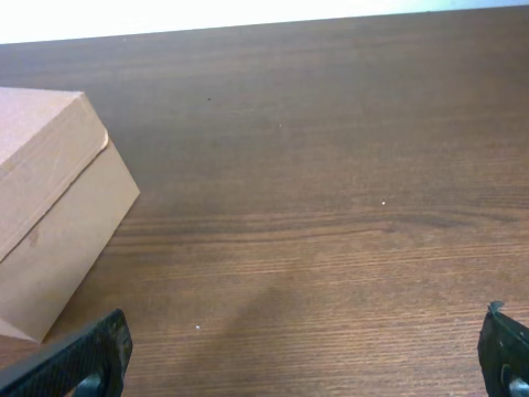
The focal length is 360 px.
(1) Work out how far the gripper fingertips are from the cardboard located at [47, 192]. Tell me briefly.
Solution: Roughly 0.201 m.
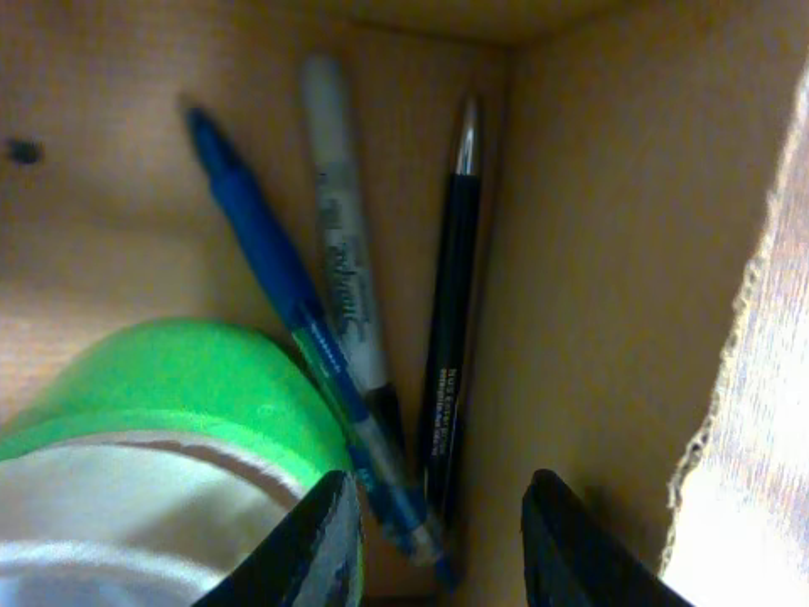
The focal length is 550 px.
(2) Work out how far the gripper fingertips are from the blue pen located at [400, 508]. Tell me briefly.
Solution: Roughly 0.077 m.
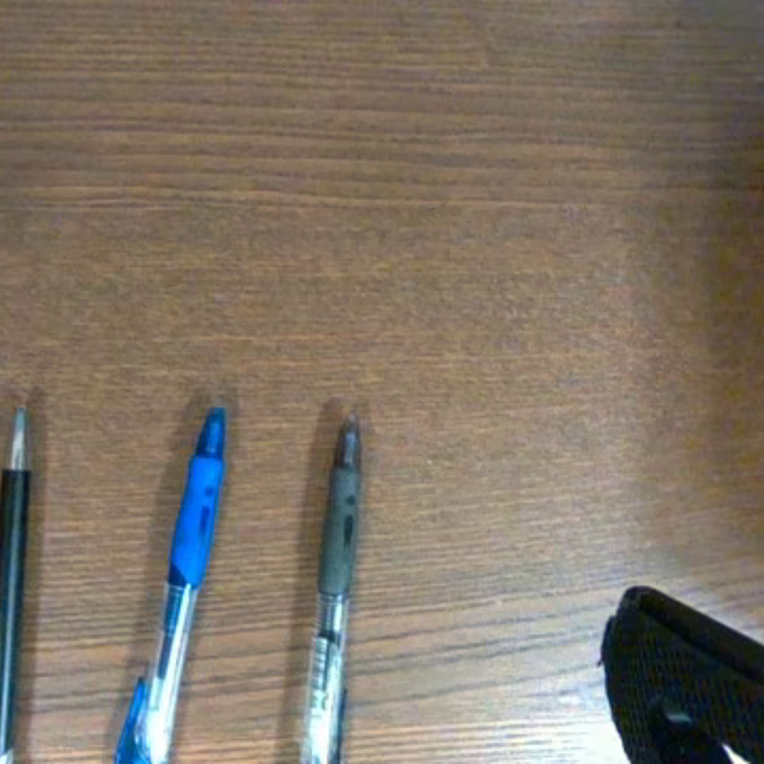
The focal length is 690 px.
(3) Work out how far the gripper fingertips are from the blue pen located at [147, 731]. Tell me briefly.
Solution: Roughly 0.149 m.
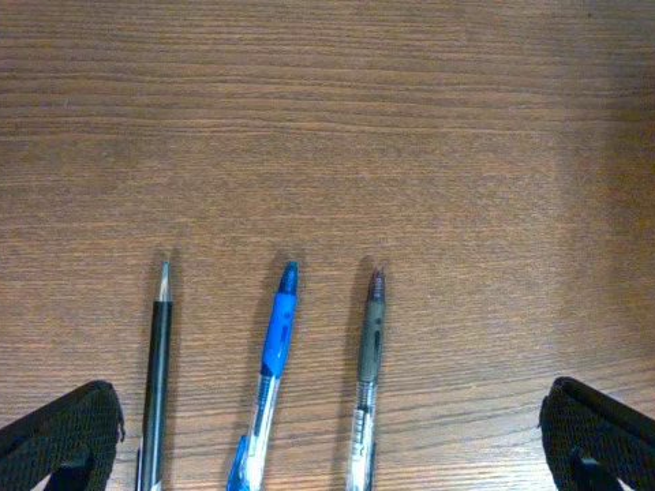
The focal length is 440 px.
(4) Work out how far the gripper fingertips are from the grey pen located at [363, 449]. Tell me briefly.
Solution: Roughly 0.143 m.
